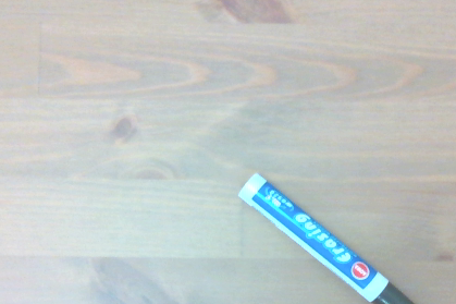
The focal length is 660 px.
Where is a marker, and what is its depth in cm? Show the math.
Pixel: (260, 194)
Edge pixels: (333, 272), (351, 250)
Size in the image = sqrt((351 - 333)**2 + (272 - 250)**2) = 28 px
Real size ~ 1.5 cm
Depth = focal length * real size / size in the image = 660 * 1.5 / 28 = 35.4 cm
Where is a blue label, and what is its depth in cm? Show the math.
Pixel: (309, 231)
Edge pixels: (259, 191), (370, 280)
Size in the image = sqrt((370 - 259)**2 + (280 - 191)**2) = 142 px
Real size ~ 7.7 cm
Depth = focal length * real size / size in the image = 660 * 7.7 / 142 = 35.8 cm
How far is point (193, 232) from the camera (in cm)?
37.6
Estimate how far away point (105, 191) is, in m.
0.378
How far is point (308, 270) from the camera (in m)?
0.373
